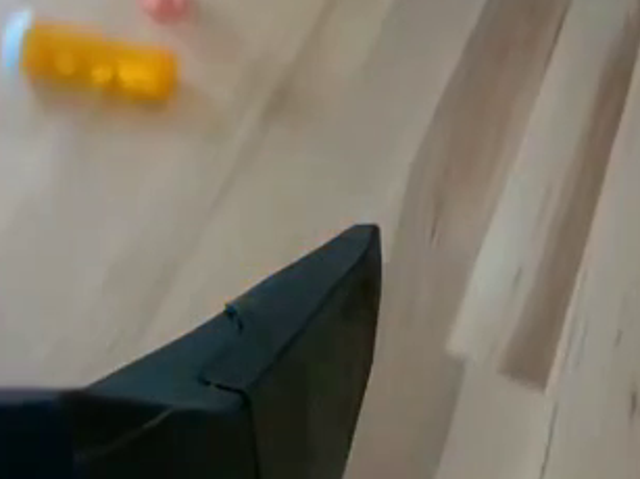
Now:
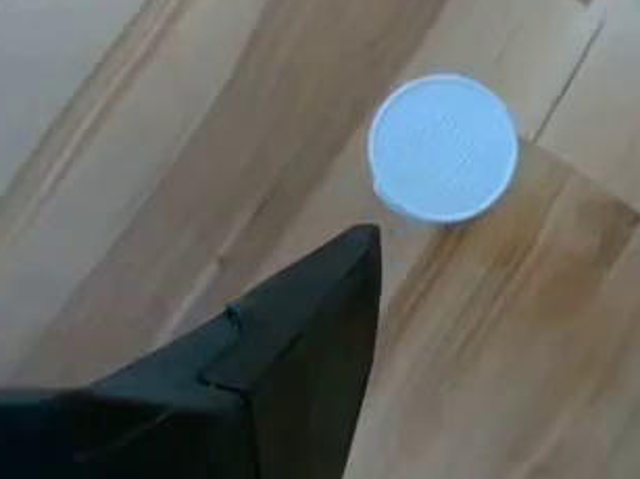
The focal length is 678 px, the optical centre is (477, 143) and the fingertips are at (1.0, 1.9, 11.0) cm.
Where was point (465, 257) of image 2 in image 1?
out of view
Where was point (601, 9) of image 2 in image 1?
[553, 392]
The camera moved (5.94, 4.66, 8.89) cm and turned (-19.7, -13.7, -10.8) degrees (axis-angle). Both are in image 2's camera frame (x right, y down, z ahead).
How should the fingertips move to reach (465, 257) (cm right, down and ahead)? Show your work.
In image 1: out of view, so can't triangulate
Estimated depth ≈ 17.9 cm
Right of the camera = (x - centre x) × depth / focal length = (465 - 477) × 17.9 / 678 = -0.3 cm
Down from the camera = (y - centre y) × depth / focal length = (257 - 143) × 17.9 / 678 = 3.0 cm
From the fingertips = (right, down, depth) - fingertips = (-0.3, 3.0, 17.9) - (1.0, 1.9, 11.0) = (-1.3, 1.1, 6.9) cm
Between the fingers? no
